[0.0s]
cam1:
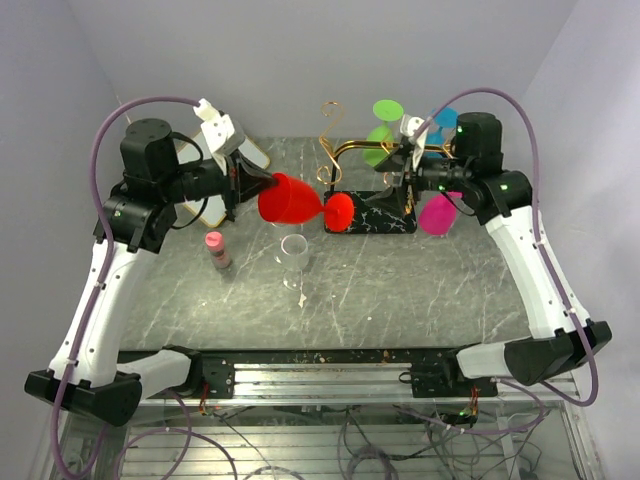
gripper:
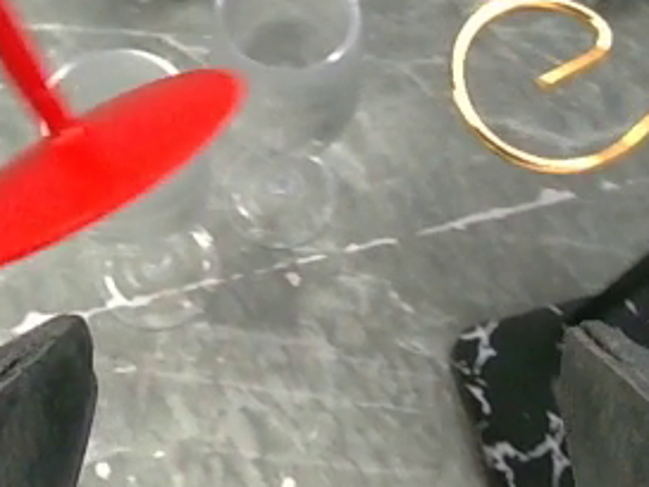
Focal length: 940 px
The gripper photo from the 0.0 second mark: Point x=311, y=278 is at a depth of fifty-three centimetres.
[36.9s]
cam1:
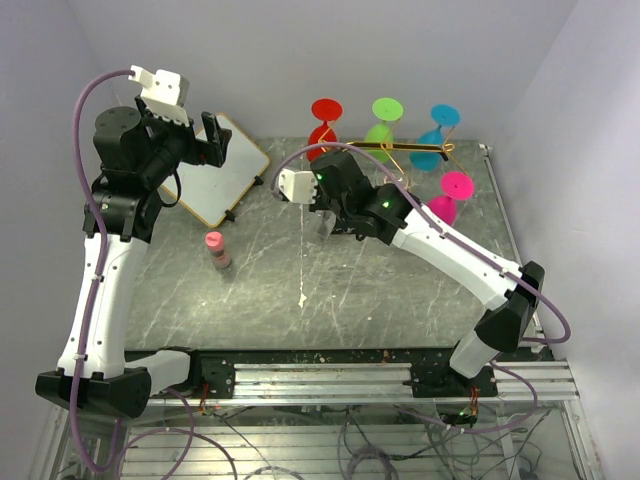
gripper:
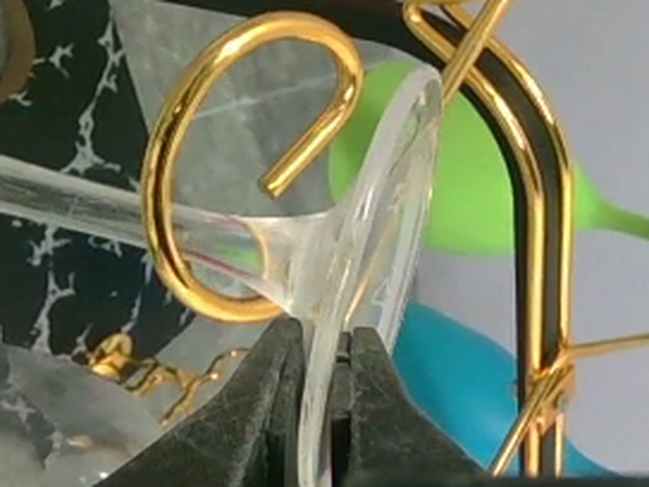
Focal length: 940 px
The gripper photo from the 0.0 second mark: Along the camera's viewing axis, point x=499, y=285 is fifty-three centimetres out.
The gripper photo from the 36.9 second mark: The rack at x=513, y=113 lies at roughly twenty-five centimetres from the camera.
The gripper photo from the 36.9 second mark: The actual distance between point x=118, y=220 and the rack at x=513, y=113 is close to thirteen centimetres.
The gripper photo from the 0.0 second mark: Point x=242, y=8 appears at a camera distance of thirty-nine centimetres.
